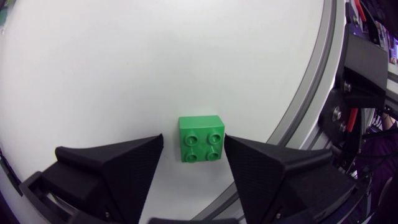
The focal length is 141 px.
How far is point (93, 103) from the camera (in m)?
0.100
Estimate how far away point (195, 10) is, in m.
0.088
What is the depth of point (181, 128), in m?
0.095
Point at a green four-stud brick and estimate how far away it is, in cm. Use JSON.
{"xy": [201, 138], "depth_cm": 9.7}
